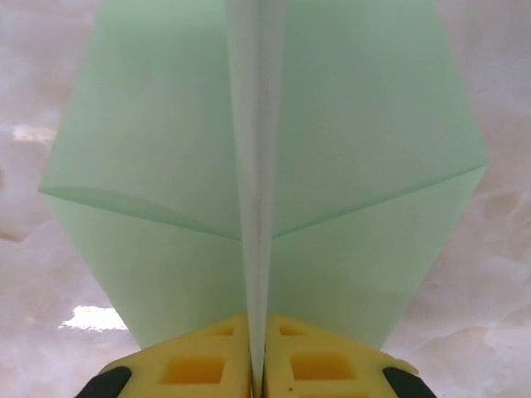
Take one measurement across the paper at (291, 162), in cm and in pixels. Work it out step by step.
Actual size ≈ 10.6 cm
Opposite edges: (75, 89), (456, 218)
Size in pixels = sqrt((456 - 75)^2 + (218 - 89)^2) = 402 px
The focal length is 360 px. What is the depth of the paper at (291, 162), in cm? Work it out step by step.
Depth = focal length * actual size / size in pixels = 360 * 10.6 / 402 = 9.5 cm
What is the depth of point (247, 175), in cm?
9.3
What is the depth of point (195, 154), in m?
0.091
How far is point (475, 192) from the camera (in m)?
0.098
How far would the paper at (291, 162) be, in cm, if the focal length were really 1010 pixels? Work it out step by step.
Depth = focal length * actual size / size in pixels = 1010 * 10.6 / 402 = 26.6 cm
